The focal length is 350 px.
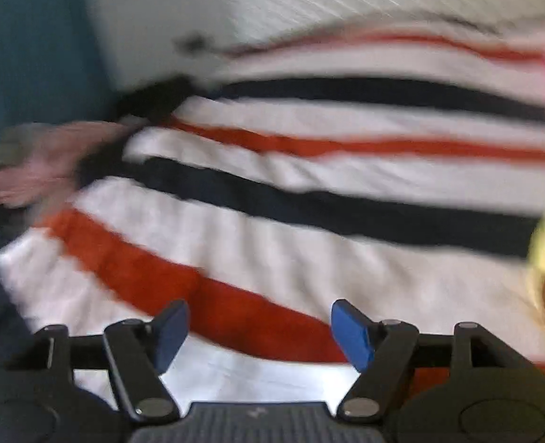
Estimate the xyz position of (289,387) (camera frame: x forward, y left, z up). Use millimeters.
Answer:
(245, -14, -125)

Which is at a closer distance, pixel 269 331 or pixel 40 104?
pixel 269 331

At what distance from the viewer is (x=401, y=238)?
349mm

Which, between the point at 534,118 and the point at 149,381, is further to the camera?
the point at 534,118

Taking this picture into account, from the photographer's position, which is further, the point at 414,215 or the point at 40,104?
the point at 40,104

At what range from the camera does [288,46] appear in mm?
882

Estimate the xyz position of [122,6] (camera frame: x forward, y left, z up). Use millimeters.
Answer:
(1471, 770, 1122)

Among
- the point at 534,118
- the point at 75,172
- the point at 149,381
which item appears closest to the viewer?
the point at 149,381

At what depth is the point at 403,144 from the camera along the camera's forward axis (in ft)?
1.635

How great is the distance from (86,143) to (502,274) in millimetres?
1366

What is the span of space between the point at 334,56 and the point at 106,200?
0.586 m

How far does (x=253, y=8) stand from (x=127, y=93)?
0.995 metres

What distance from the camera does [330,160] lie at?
54.5cm

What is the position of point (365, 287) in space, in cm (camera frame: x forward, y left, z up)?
(31.4, -8.6, -6.0)

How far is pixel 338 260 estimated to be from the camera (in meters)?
0.351

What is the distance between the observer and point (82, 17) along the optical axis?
1542 millimetres

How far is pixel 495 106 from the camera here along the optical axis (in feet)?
1.563

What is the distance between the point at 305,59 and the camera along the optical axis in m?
0.800

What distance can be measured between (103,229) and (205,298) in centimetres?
27.0

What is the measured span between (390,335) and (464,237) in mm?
284

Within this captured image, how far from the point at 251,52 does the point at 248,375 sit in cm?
96.4

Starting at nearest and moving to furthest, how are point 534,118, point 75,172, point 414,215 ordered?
point 414,215 → point 534,118 → point 75,172

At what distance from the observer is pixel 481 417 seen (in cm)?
4.8
